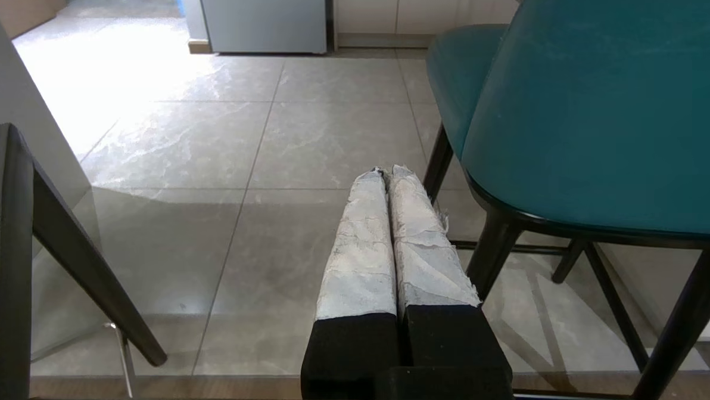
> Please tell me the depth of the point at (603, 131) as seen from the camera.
approx. 29.1 cm
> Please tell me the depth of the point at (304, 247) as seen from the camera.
approx. 107.3 cm
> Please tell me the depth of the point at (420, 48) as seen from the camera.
approx. 216.4 cm
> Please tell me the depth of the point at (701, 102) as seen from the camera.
approx. 25.7 cm
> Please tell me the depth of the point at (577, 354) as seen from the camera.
approx. 86.0 cm
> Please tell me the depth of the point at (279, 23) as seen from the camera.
approx. 197.5 cm
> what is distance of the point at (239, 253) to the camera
approx. 104.9 cm
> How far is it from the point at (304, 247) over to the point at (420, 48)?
approx. 154.5 cm
